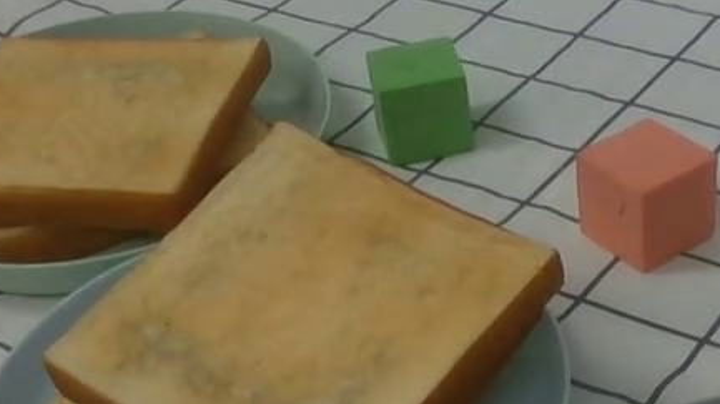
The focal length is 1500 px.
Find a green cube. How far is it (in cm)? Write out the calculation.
Position in the image: (416, 70)
Opposite edges: (411, 44), (432, 159)
Apparent size = sqrt((432 - 411)^2 + (159 - 44)^2) = 117 px
Real size ≈ 4.6 cm
Distance = focal length * real size / apparent size = 1500 * 4.6 / 117 = 59.0 cm
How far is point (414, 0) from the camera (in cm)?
71.5
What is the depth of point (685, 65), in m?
0.641
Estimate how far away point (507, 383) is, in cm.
48.5
